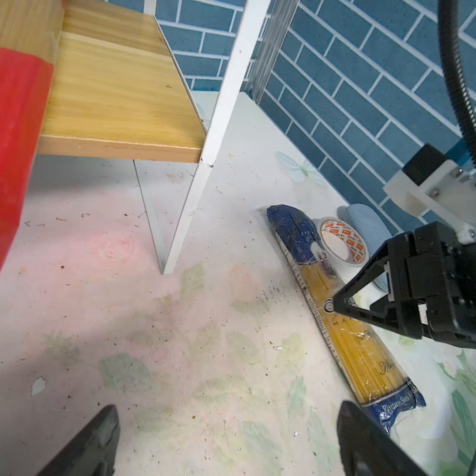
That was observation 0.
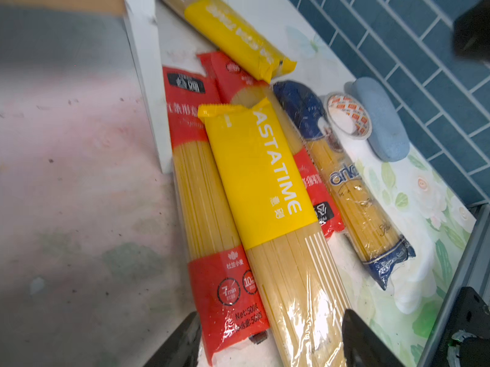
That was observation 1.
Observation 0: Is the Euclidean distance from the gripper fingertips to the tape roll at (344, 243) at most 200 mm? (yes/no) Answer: No
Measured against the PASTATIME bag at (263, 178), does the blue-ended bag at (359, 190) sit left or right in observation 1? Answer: Right
